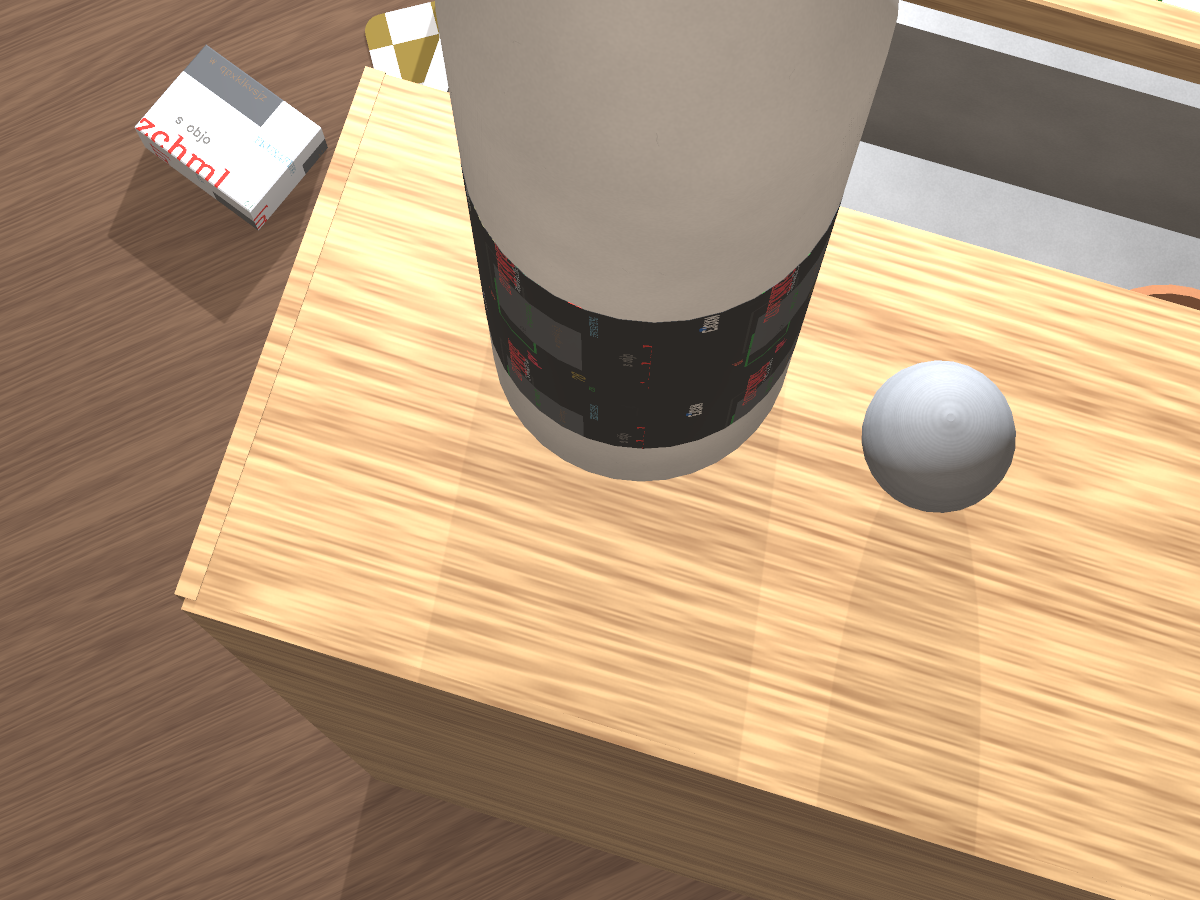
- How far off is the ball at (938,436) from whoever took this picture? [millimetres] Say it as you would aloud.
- Five hundred seventy-five millimetres.
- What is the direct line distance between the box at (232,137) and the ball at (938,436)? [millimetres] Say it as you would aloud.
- Seven hundred seven millimetres.
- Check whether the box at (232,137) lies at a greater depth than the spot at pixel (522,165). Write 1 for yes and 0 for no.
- 1
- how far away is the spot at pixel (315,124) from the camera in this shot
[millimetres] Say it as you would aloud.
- One thousand one hundred ninety-five millimetres.
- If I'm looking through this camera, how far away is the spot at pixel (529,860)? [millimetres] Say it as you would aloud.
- One thousand one hundred twenty-eight millimetres.
